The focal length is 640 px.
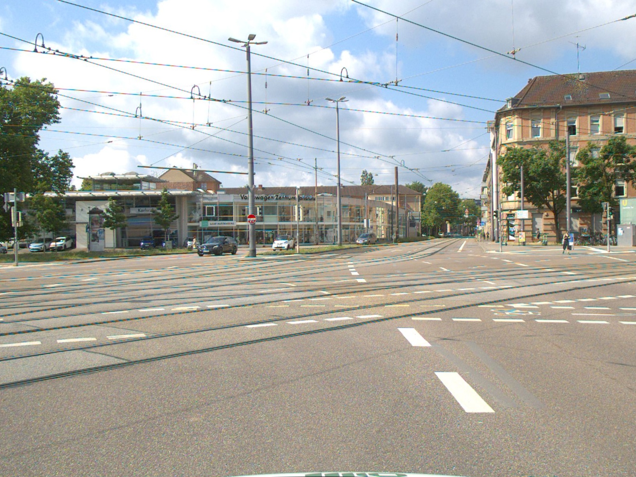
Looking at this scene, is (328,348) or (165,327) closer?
(328,348)

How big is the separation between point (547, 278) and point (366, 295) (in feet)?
23.5

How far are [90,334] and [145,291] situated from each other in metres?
7.37

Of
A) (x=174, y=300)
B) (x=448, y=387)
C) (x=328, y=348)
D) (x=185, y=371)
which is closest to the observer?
(x=448, y=387)

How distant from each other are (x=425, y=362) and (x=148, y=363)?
10.4ft

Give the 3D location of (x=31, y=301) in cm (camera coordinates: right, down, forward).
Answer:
(-674, 142, 1515)

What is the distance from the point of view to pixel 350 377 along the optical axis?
6675 mm

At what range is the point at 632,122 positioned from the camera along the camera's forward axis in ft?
243

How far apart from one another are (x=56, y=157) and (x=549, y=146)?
5235cm

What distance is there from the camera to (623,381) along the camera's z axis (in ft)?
21.3

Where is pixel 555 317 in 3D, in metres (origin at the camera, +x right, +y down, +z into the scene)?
(4.08, 1.30, 10.99)

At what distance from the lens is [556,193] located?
249 ft

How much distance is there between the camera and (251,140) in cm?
4241

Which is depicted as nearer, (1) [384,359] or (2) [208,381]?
(2) [208,381]

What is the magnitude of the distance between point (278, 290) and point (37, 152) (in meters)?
57.6

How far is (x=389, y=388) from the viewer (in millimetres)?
6223

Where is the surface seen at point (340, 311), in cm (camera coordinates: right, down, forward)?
(42, 128, 1187)

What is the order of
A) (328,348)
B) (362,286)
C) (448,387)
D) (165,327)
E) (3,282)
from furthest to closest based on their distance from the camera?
(3,282) → (362,286) → (165,327) → (328,348) → (448,387)

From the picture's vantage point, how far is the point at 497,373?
6.86 m

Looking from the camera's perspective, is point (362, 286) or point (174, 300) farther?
point (362, 286)

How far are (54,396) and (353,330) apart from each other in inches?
190

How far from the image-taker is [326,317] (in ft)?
36.2

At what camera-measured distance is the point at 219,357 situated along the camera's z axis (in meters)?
7.58
